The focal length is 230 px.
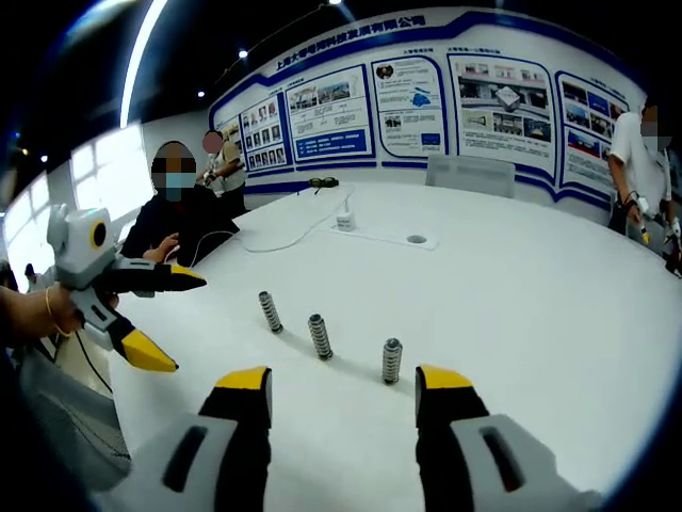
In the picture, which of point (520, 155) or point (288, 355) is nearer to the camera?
point (288, 355)

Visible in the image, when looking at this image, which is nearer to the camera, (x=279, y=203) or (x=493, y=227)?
(x=493, y=227)

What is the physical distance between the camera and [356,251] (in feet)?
1.433

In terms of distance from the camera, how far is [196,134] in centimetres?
331.1

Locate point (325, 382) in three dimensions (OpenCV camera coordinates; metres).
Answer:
(-0.019, 0.117, 0.199)

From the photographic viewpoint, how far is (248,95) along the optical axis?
2.543 meters

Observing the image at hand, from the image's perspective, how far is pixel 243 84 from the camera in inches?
97.60

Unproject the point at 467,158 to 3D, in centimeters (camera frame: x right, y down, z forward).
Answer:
(54.5, -47.0, 81.2)

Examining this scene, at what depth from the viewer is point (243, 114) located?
110.09 inches

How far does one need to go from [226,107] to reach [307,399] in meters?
4.590

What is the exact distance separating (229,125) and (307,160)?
2.042 meters

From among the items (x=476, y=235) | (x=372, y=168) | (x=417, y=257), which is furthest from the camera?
(x=372, y=168)

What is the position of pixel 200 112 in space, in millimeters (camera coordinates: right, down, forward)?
(-3054, -3206, 3191)

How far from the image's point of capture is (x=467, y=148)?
1.588 metres

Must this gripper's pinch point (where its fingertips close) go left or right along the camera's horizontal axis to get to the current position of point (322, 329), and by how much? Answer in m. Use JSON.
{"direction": "left", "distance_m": 0.025}

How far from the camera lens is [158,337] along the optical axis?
255 mm

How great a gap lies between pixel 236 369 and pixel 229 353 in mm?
30

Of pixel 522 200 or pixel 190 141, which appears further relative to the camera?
pixel 190 141

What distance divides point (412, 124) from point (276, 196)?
7.772ft

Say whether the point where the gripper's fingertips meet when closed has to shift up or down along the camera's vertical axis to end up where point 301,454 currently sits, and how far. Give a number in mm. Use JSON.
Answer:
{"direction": "down", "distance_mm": 96}

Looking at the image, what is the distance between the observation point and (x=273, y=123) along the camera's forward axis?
2604 millimetres

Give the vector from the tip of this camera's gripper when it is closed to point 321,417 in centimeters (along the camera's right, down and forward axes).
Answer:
(-2.5, 7.5, 4.0)

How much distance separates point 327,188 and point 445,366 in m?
0.996

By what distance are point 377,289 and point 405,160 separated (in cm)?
205.5

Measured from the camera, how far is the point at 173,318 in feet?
0.980

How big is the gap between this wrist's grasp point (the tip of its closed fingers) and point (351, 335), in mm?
129

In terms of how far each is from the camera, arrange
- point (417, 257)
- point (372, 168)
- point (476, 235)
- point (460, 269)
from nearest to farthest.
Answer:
point (460, 269) < point (417, 257) < point (476, 235) < point (372, 168)
